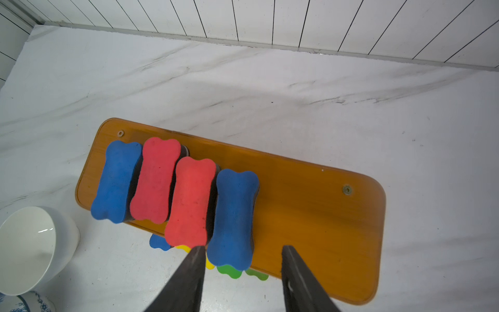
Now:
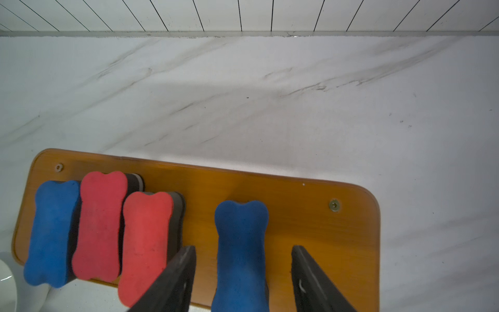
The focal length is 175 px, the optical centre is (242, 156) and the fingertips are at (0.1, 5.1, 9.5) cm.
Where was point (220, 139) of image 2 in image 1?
[244, 136]
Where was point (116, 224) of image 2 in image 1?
[168, 180]
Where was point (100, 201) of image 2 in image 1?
[158, 160]
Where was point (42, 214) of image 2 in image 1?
[110, 165]
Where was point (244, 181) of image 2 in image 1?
[272, 162]
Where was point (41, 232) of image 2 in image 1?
[108, 178]
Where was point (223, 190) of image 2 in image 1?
[253, 167]
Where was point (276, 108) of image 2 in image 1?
[297, 114]
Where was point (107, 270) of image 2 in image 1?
[158, 215]
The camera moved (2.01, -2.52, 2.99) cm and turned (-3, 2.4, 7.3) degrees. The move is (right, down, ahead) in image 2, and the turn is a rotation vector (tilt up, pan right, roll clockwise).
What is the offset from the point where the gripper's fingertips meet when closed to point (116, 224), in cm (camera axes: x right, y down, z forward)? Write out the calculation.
Same point in image 1: (168, 180)
Lens distortion: small
Corrected for the turn = (168, 180) rotated by (3, -2.4, -7.3) degrees = (163, 181)
Disparity in x = 163 - 116 = 47 px
Pixels from centre = 163 - 242 = -79 px
Depth = (focal length * move right - pixels from centre * move ahead) / disparity = (175 * 2.01 - (-79) * 2.99) / 47 = (351.75 - (-236.21)) / 47 = 587.96 / 47 = 12.5 cm
Right of the camera: about -9.1 cm
Down from the camera: about 4.6 cm
Offset = (right, down, depth) - fingertips = (-9.1, 4.6, 12.5) - (0.1, 5.1, 9.5) = (-9.2, -0.5, 3.0) cm
Between the fingers? no
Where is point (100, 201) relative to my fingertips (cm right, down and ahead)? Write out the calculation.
Same point in image 1: (158, 160)
Lens distortion: small
Corrected for the turn = (158, 160) rotated by (3, -2.4, -7.3) degrees = (150, 162)
Disparity in x = 150 - 100 = 50 px
Pixels from centre = 150 - 242 = -92 px
Depth = (focal length * move right - pixels from centre * move ahead) / disparity = (175 * 2.01 - (-92) * 2.99) / 50 = (351.75 - (-275.08)) / 50 = 626.83 / 50 = 12.5 cm
Right of the camera: about -10.1 cm
Down from the camera: about 3.0 cm
Offset = (right, down, depth) - fingertips = (-10.1, 3.0, 12.5) - (0.1, 5.1, 9.5) = (-10.2, -2.1, 3.0) cm
Between the fingers? no
